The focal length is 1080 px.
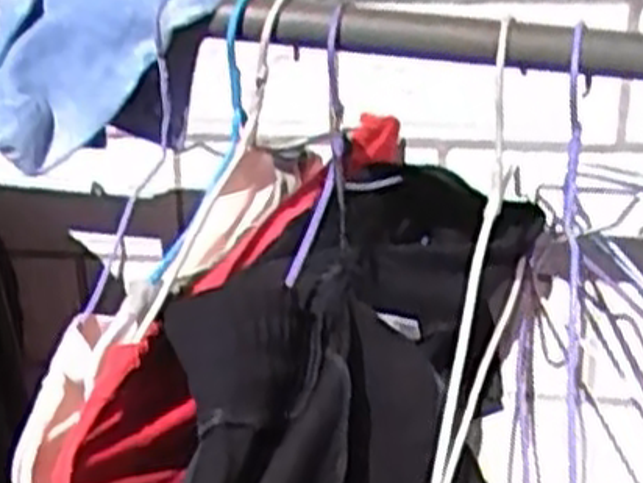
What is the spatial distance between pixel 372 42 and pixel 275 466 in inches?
8.89

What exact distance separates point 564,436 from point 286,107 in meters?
0.361

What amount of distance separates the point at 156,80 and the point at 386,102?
203mm

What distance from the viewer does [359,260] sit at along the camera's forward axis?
0.671m

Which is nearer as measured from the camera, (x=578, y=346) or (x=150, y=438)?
(x=150, y=438)

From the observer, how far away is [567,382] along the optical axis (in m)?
0.890

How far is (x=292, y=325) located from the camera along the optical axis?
53.8 centimetres

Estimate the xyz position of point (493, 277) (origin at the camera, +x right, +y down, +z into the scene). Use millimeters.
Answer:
(118, 25, 753)

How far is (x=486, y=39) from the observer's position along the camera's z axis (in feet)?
1.987

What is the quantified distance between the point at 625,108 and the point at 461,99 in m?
0.113

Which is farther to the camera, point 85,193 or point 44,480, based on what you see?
point 85,193

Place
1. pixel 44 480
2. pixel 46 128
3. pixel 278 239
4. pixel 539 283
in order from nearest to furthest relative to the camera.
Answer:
pixel 44 480, pixel 46 128, pixel 278 239, pixel 539 283

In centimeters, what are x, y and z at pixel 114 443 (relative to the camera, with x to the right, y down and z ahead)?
(-10.0, 9.8, 52.2)

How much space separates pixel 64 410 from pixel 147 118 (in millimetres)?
185

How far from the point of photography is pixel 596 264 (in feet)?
2.662

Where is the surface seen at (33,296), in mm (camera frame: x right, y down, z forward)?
(-241, 46, 894)

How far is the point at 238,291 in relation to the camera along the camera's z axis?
1.823 feet

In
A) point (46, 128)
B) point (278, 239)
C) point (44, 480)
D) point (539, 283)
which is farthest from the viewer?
point (539, 283)

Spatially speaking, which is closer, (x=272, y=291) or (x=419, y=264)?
(x=272, y=291)

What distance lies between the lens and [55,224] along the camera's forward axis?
0.881 meters

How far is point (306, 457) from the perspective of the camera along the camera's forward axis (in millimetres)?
544

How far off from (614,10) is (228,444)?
45.1 cm

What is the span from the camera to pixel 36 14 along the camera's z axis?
590mm
